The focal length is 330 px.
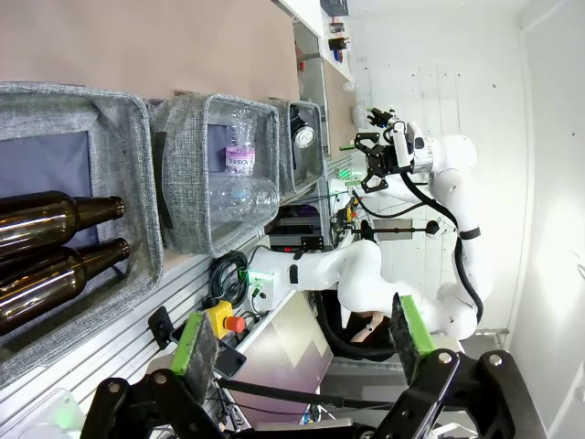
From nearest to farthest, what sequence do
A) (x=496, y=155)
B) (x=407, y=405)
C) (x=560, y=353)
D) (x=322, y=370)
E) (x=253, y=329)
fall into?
1. (x=407, y=405)
2. (x=253, y=329)
3. (x=322, y=370)
4. (x=560, y=353)
5. (x=496, y=155)

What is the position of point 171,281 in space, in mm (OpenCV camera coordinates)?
(-266, 123, 683)

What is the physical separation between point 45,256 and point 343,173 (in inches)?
85.27

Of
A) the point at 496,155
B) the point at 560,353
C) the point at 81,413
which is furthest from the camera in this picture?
the point at 496,155

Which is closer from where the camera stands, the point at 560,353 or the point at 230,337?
the point at 230,337

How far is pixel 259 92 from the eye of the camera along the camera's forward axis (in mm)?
766

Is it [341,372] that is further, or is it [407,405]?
[341,372]

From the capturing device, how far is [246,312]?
95.6cm

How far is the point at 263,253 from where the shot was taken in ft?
3.304

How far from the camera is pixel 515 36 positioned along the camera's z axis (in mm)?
2379

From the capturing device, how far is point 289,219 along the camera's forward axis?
2.697 meters

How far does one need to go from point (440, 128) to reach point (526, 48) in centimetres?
131.4

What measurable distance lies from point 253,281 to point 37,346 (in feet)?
2.535

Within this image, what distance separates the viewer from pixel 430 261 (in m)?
3.563

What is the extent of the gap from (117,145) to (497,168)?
3499 mm

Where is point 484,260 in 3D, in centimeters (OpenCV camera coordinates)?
(48.4, 8.9, 73.7)

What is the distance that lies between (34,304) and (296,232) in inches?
96.47

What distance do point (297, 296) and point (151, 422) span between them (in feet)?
3.697

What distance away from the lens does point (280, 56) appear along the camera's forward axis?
880mm

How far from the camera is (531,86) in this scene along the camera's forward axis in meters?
2.477

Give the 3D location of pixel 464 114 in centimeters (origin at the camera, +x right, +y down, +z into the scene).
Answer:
(172.0, -110.2, 288.6)

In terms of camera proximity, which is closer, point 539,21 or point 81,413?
point 81,413

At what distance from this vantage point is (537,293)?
285.4 centimetres
